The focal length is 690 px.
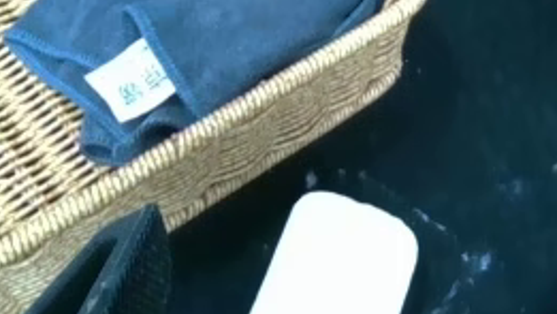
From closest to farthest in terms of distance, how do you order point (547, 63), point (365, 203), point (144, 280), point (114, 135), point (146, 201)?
point (144, 280) < point (146, 201) < point (114, 135) < point (365, 203) < point (547, 63)

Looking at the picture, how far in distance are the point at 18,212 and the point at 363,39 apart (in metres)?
0.167

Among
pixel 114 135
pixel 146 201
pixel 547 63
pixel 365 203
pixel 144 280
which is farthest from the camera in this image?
pixel 547 63

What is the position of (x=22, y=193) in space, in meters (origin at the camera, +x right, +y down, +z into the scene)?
(-0.111, 0.017, 0.319)

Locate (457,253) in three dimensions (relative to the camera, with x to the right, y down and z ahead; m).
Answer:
(0.086, 0.045, 0.317)

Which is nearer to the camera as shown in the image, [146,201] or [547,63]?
[146,201]

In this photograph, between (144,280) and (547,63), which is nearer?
(144,280)

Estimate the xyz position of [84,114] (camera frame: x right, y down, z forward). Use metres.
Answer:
(-0.088, -0.018, 0.336)

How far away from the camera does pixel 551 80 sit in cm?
36.3

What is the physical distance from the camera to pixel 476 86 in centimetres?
36.0

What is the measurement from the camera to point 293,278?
28.8 cm

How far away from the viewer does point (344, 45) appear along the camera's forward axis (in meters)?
0.287

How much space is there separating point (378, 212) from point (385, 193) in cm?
3.0

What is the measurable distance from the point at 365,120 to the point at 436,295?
0.096m

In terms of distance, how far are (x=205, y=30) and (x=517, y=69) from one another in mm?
170

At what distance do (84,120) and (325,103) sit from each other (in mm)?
111

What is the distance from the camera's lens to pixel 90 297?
93 millimetres

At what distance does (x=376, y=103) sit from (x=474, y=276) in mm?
101

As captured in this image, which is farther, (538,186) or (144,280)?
(538,186)

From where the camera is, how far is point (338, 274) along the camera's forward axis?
28.9cm

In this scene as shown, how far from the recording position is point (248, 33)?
29.8 centimetres

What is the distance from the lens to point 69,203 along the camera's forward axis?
0.253 m

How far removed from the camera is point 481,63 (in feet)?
1.203
